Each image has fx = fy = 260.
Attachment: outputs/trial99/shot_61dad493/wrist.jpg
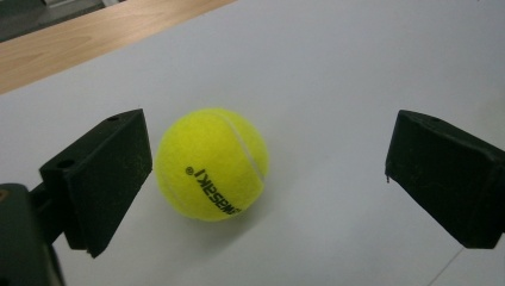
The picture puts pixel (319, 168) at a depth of 0.192m.
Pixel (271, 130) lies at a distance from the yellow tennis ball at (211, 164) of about 0.090m.
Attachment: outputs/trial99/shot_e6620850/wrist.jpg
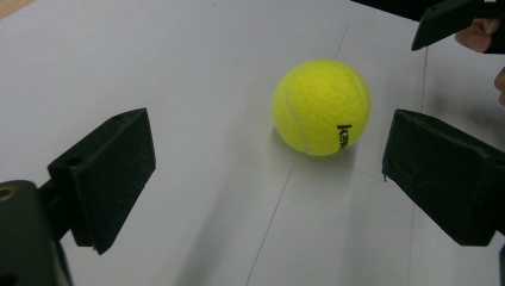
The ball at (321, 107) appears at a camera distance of 0.153m.
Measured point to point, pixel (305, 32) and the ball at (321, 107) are 0.174m apart.
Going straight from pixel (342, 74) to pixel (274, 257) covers 0.120m.
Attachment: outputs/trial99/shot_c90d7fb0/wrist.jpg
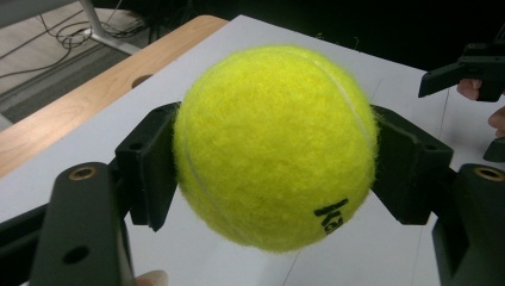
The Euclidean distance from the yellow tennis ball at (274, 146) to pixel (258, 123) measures 0.006m.
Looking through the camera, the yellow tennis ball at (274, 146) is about 0.061m away.
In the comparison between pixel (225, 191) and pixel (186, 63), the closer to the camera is pixel (225, 191).
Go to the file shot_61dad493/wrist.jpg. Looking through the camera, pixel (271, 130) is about 0.206m away.
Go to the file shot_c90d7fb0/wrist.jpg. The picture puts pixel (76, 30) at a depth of 1.804m.
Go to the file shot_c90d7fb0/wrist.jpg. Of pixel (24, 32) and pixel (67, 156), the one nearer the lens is pixel (67, 156).
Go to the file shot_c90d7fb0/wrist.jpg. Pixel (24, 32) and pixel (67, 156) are 2.148m apart.
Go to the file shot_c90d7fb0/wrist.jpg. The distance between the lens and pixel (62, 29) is 1.808m.
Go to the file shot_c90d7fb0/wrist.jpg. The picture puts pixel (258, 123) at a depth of 0.061m.
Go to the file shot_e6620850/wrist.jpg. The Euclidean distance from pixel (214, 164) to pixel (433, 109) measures 0.215m.
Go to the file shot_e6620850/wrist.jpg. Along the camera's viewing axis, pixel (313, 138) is 0.162m out.
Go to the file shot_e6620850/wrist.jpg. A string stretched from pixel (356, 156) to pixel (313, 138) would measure 0.065m.
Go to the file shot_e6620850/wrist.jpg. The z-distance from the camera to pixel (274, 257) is 0.158m.
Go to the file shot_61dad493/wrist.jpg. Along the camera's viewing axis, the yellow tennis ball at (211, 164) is 0.126m out.
